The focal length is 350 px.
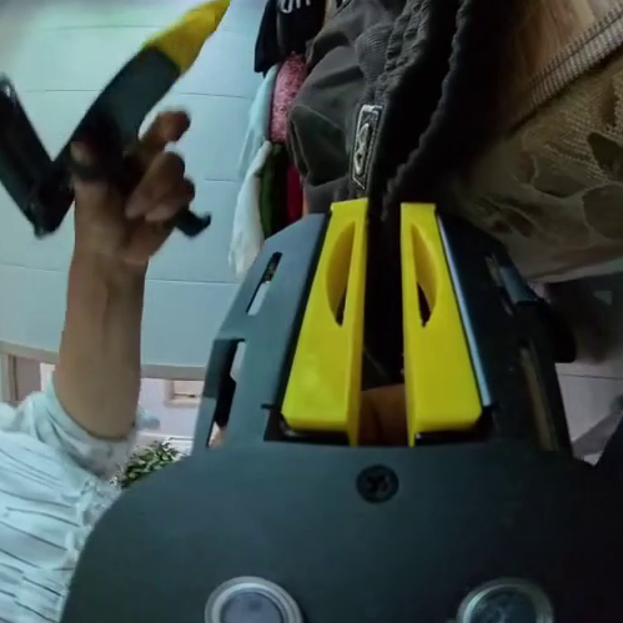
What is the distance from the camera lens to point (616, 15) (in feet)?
0.237

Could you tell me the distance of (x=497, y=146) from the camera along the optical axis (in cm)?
17.9

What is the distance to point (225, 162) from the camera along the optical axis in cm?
221.0

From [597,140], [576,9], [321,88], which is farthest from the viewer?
[321,88]

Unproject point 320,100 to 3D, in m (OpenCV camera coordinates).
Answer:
(0.003, -0.254, 0.376)

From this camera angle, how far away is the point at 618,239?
18.2 centimetres

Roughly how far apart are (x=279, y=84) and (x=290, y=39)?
19.1cm

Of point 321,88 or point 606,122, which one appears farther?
point 321,88

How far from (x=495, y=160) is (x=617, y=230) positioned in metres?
0.104

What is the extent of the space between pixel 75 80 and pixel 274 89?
222.3cm

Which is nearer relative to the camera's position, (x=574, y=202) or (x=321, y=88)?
(x=574, y=202)

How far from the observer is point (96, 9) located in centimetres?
203.4

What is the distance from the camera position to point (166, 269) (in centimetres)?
212.0

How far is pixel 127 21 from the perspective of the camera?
2.099 meters

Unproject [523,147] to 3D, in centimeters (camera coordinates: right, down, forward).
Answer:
(12.4, -9.2, 16.4)

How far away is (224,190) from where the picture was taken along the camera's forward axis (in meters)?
2.178

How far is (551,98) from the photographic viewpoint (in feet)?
0.414

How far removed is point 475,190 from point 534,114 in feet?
0.264

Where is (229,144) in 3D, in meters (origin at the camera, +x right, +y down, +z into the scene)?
(-0.607, -1.112, 2.219)

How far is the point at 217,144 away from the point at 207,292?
101.3 cm

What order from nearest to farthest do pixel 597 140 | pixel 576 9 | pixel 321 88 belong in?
pixel 576 9 < pixel 597 140 < pixel 321 88

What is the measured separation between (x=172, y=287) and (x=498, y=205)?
2141 millimetres

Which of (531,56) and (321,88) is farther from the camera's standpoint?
(321,88)
